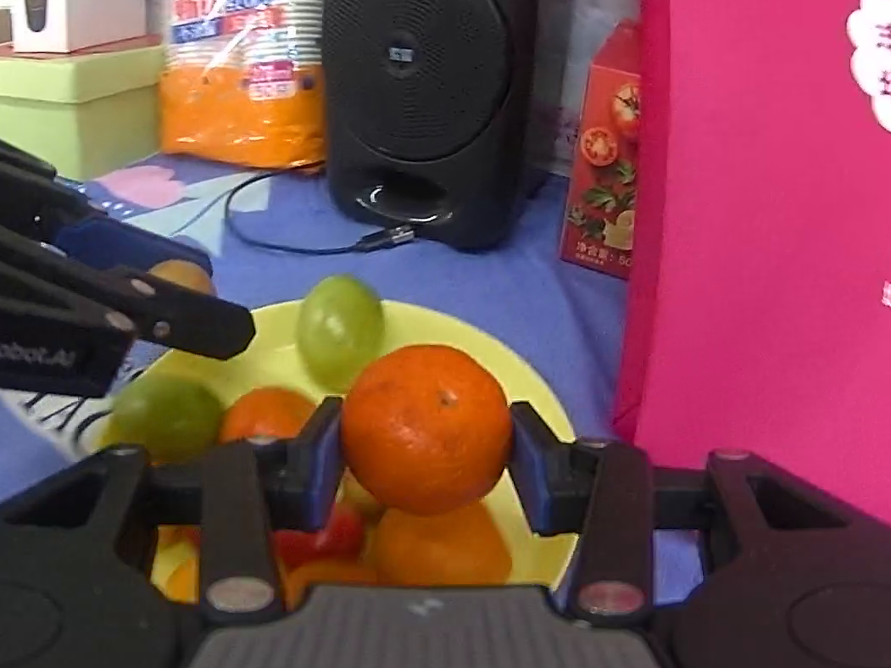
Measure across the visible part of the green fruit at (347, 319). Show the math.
Real size ~ 4.2 cm
Edges: (305, 365), (374, 291)
Apparent size = sqrt((374 - 305)**2 + (365 - 291)**2) = 101 px
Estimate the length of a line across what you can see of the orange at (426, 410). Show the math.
Real size ~ 3.5 cm
Edges: (426, 345), (426, 514)
Apparent size = 514 - 345 = 169 px
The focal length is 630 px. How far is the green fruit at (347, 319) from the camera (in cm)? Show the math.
Depth = focal length * real size / apparent size = 630 * 4.2 / 101 = 26.2 cm
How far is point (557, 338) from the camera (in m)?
0.29
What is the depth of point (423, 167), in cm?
34.0
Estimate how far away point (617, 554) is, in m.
0.06
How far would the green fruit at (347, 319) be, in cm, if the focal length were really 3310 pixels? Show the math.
Depth = focal length * real size / apparent size = 3310 * 4.2 / 101 = 137.6 cm
